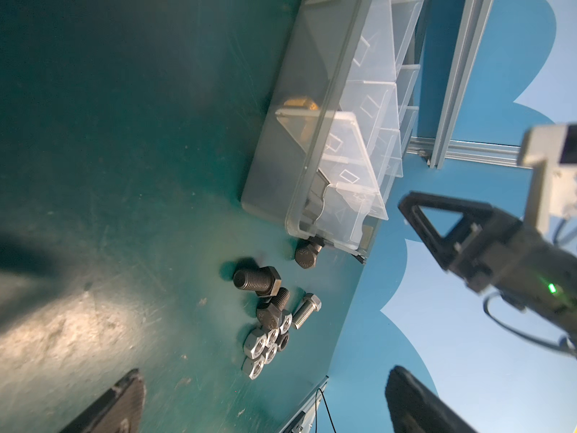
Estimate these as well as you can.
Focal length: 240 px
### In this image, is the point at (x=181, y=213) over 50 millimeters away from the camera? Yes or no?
Yes.

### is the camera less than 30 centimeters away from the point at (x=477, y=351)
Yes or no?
No.

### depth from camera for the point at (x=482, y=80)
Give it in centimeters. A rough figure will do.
It's 48 centimeters away.

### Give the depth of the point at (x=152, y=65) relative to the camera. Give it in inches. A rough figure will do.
Roughly 4 inches.

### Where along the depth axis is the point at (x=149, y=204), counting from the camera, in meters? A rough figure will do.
The point at (x=149, y=204) sits about 0.11 meters away.

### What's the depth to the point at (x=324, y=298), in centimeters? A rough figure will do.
I'd estimate 43 centimeters.

